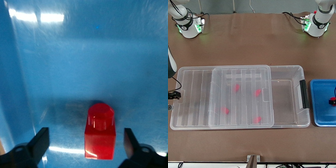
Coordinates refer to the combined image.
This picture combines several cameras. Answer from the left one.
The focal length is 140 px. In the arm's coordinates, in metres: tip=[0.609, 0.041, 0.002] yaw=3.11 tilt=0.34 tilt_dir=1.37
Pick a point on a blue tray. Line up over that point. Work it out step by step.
Blue tray: pixel (86, 62)
Where the gripper would land: (86, 136)
Offset right in the picture ≈ 0.005 m
Offset up in the picture ≈ 0.090 m
Picture right, in the arm's axes = (cos(yaw), sin(yaw)) = (cos(3.11), sin(3.11)) = (-1.000, 0.032)
Picture up, in the arm's axes = (-sin(yaw), cos(yaw)) = (-0.032, -1.000)
Move = offset right × picture right + offset up × picture up = 0.005 × (-1.000, 0.032) + 0.090 × (-0.032, -1.000) = (-0.008, -0.090) m
Target = tip + move = (0.609, 0.041) + (-0.008, -0.090) = (0.601, -0.049) m
Distance to move = √((-0.008)² + (-0.090)²) = 0.090 m
Lined up before moving (within 0.02 m)? 0.090 ≥ 0.02, so no
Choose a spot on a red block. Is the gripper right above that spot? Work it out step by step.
Red block: pixel (100, 136)
Where the gripper would land: (86, 136)
Offset right in the picture ≈ 0.017 m
Offset up in the picture ≈ 0.023 m
Picture right, in the arm's axes = (cos(yaw), sin(yaw)) = (cos(3.11), sin(3.11)) = (-1.000, 0.032)
Picture up, in the arm's axes = (-sin(yaw), cos(yaw)) = (-0.032, -1.000)
Move = offset right × picture right + offset up × picture up = 0.017 × (-1.000, 0.032) + 0.023 × (-0.032, -1.000) = (-0.018, -0.022) m
Target = tip + move = (0.609, 0.041) + (-0.018, -0.022) = (0.591, 0.019) m
Distance to move = √((-0.018)² + (-0.022)²) = 0.028 m
Lined up (within 0.02 m)? 0.028 ≥ 0.02, so no
